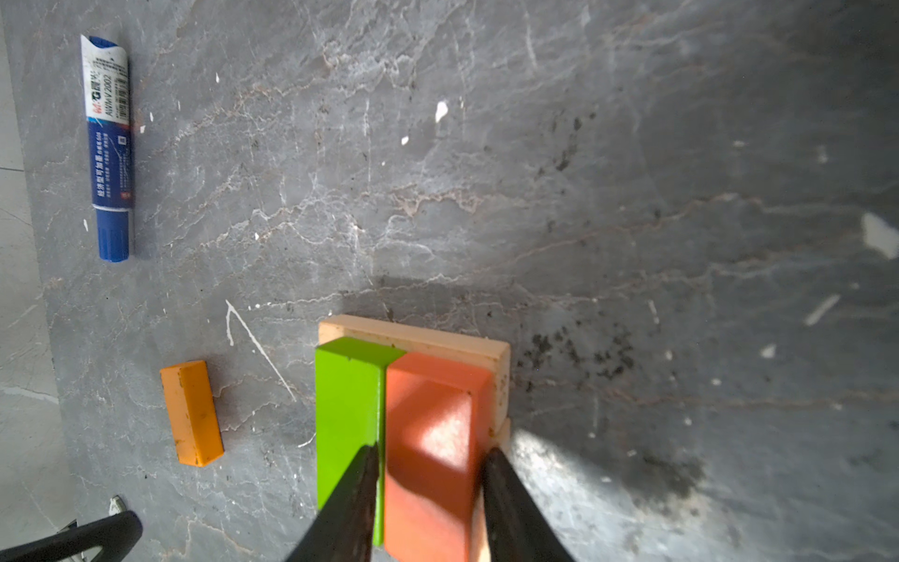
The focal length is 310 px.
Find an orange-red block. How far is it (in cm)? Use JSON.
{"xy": [438, 418], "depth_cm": 8.7}
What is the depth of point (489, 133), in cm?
10.2
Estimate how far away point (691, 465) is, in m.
0.086
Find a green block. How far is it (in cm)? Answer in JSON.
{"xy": [351, 361], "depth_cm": 10.1}
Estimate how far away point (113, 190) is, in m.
0.207
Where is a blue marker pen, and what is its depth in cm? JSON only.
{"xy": [104, 57], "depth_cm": 18.9}
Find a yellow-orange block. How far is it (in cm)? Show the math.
Pixel: (185, 379)
Endpoints: (181, 363), (203, 466)
Size in pixels = sqrt((203 - 181)^2 + (466 - 363)^2) = 105 px
Real size ≈ 5.9 cm
Depth = focal length * real size / size in pixels = 310 * 5.9 / 105 = 17.4 cm
